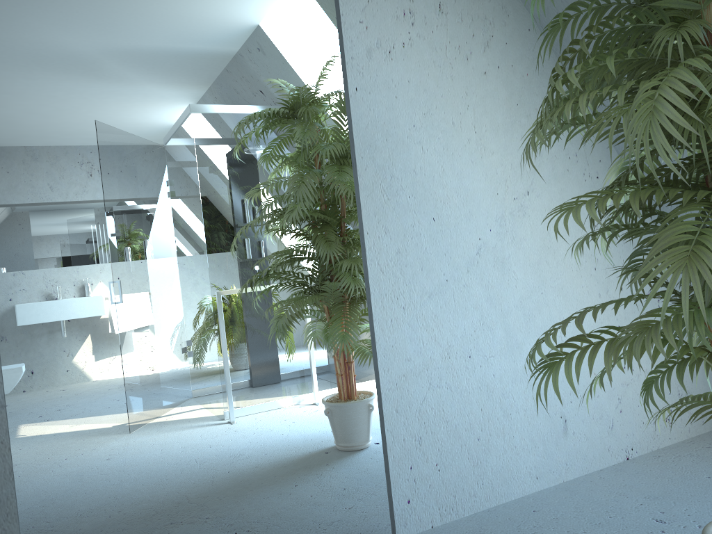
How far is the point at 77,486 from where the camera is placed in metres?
1.68

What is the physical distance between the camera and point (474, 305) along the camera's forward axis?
2.28 meters

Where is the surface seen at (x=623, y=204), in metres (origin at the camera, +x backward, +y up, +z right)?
(-1.54, 0.16, 0.67)

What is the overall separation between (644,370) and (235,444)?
5.94ft

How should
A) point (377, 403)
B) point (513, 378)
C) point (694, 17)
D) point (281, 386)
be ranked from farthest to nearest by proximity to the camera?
point (513, 378)
point (377, 403)
point (281, 386)
point (694, 17)

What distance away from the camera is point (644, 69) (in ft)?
4.30

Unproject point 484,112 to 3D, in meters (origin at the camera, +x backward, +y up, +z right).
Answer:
(-2.34, 0.59, 0.49)

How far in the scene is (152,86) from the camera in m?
1.81

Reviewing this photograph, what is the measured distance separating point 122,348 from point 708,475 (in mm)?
2174

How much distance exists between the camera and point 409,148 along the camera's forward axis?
2.18m

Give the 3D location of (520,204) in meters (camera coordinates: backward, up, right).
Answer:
(-2.40, 0.24, 0.64)

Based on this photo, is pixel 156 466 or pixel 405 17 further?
pixel 405 17

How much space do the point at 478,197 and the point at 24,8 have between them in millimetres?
1560

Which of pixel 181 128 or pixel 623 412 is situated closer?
pixel 181 128

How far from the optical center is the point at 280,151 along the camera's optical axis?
6.50ft

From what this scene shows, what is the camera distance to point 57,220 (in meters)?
1.68

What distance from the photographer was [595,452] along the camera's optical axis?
253cm

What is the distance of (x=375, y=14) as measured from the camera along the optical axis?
7.03 ft

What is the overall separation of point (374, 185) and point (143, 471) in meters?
1.15

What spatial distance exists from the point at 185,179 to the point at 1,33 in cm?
60

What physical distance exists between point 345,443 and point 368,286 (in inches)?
20.8

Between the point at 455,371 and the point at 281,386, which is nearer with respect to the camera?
the point at 281,386

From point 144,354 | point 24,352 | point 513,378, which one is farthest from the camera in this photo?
point 513,378
